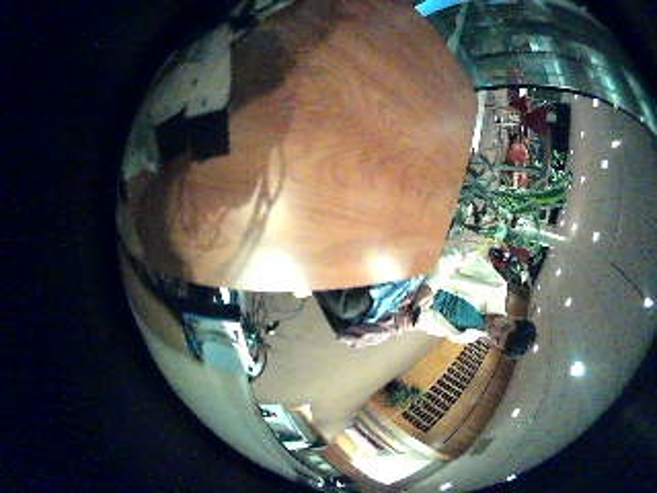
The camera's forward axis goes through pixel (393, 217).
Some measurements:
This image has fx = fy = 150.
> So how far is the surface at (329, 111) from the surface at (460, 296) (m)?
0.853 meters.
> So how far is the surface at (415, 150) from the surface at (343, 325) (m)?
0.626 meters.
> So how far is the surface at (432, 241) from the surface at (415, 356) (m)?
4.449 meters.
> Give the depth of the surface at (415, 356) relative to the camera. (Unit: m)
3.071 meters.
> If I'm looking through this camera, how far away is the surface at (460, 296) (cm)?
68.2 centimeters.
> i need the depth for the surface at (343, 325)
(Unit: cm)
49.6 centimeters.
